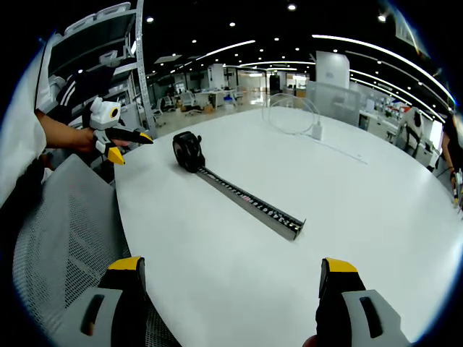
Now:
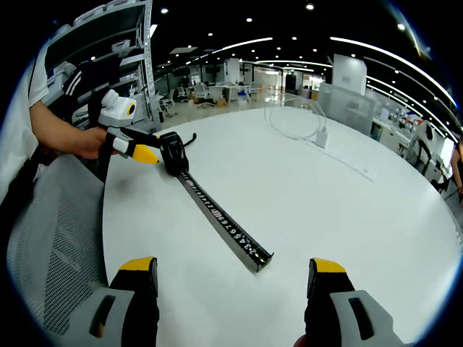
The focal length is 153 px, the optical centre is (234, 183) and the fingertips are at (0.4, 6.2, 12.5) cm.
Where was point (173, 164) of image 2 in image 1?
[191, 161]
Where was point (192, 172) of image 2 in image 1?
[209, 167]
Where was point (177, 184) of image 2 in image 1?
[197, 179]
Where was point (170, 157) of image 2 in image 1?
[188, 155]
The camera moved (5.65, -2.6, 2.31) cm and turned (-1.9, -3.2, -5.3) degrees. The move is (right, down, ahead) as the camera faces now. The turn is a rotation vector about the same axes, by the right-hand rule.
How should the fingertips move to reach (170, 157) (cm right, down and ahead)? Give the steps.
Match in image 1: (188, 155)
Lens distortion: too large to triangulate
Depth ~ 29.8 cm
Right of the camera ~ -13.3 cm
Down from the camera ~ -5.4 cm
From the fingertips = (right, down, depth) - fingertips = (-13.3, -5.4, 29.8) - (0.4, 6.2, 12.5) = (-13.7, -11.6, 17.3) cm
Between the fingers? no
